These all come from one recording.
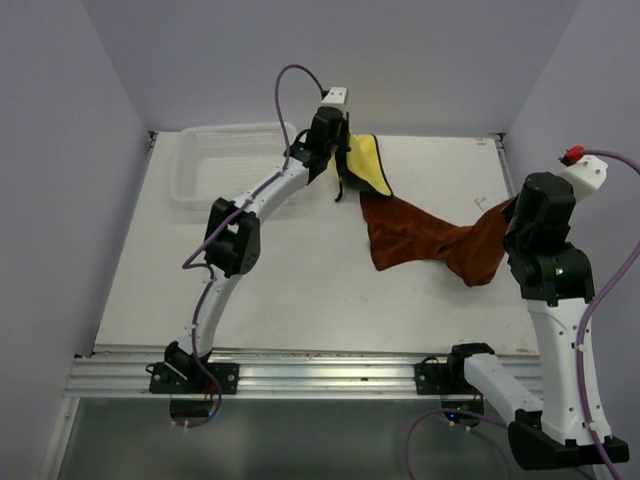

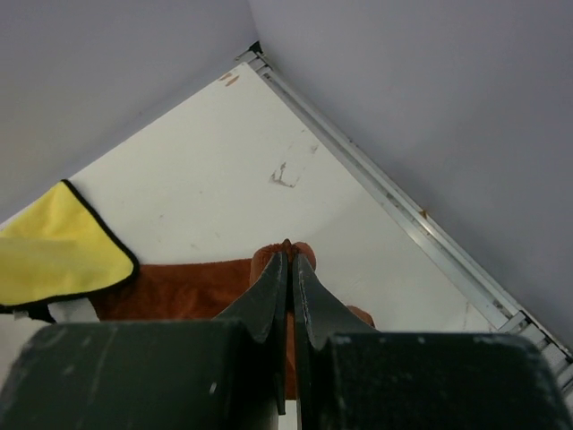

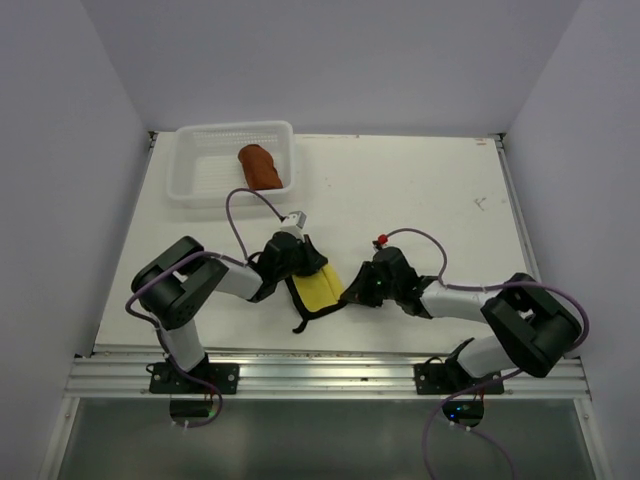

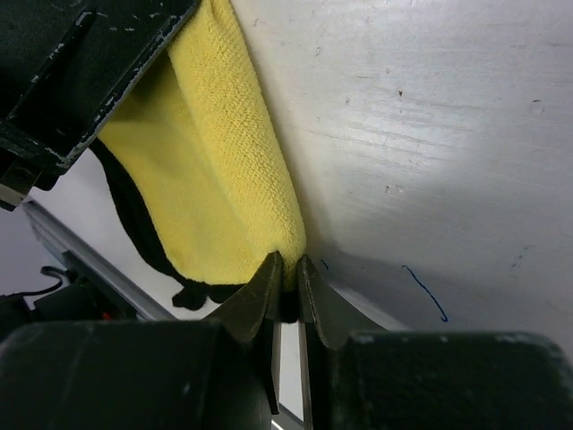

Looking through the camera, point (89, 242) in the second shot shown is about 57.0 centimeters away.
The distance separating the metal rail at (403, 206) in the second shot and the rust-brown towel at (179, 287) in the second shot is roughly 35.7 centimeters.
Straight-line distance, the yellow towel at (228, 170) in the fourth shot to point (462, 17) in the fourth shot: 9.7 centimeters.
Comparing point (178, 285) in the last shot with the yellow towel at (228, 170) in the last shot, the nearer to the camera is the yellow towel at (228, 170) in the last shot.
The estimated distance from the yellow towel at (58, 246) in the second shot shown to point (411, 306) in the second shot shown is 55.5 centimeters.
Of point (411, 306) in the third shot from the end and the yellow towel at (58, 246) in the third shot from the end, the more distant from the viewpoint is the yellow towel at (58, 246) in the third shot from the end.
